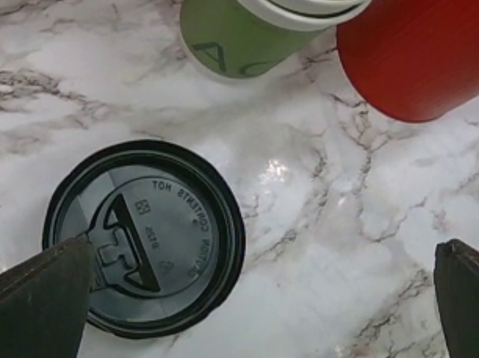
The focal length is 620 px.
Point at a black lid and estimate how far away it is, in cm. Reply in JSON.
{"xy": [155, 211], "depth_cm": 29.8}
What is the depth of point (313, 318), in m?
0.359
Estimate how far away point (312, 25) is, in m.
0.278
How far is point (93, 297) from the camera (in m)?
0.280
